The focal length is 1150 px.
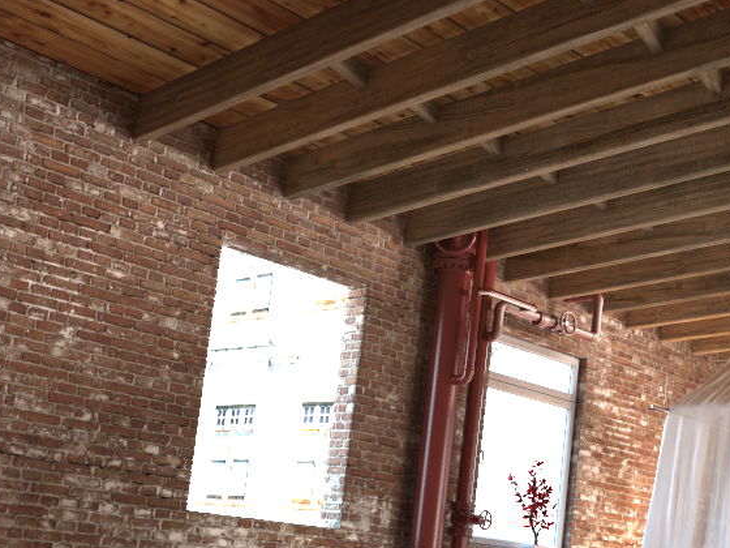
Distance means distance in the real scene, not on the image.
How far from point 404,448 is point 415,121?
8.65ft

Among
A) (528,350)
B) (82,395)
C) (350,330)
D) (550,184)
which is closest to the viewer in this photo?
(82,395)

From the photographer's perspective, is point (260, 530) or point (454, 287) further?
point (454, 287)

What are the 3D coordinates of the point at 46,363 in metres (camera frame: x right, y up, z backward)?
(-1.84, -0.53, -6.87)

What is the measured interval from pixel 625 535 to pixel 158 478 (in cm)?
507

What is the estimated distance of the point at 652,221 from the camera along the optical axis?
26.1 ft

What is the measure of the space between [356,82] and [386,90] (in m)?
0.20

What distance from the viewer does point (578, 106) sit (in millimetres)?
6348

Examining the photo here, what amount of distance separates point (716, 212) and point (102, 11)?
4010mm

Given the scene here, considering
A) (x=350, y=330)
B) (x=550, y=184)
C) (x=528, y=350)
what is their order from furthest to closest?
(x=528, y=350) > (x=350, y=330) > (x=550, y=184)

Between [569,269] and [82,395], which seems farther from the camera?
[569,269]

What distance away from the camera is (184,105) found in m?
7.06

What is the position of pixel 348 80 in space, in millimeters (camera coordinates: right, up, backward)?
(-86, 1076, -6723)

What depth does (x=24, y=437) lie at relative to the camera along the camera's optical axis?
6.72m

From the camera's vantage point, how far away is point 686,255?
29.7 feet

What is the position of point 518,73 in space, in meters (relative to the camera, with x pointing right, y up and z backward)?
(0.87, 1.12, -6.66)

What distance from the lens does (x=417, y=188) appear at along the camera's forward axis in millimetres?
8049

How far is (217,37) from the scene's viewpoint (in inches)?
261

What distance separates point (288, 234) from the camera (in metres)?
8.17

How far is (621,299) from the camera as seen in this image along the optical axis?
10.2 m

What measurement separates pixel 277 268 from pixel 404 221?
19.1 meters

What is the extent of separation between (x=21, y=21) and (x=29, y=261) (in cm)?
130
